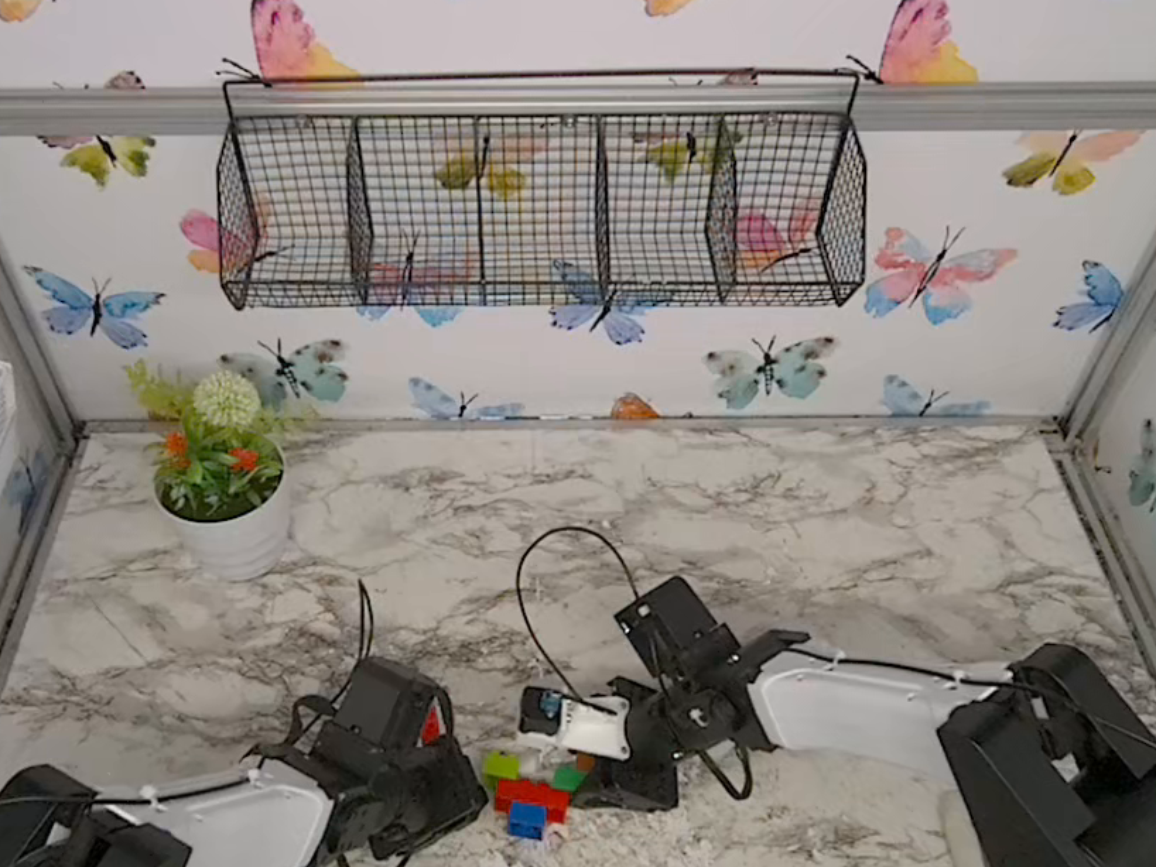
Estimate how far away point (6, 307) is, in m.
1.11
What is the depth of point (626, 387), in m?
1.25
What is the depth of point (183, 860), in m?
0.49
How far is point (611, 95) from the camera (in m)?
0.93
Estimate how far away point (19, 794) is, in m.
0.49
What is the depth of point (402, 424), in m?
1.27
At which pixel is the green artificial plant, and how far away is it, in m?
(218, 453), 0.988 m
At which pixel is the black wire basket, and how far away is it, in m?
(557, 185), 0.990 m
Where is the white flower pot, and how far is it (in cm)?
(235, 545), 104.6 cm
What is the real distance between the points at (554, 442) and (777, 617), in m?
0.33
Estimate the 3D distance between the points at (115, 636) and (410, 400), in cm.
42.2
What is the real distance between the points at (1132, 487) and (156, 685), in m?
1.06
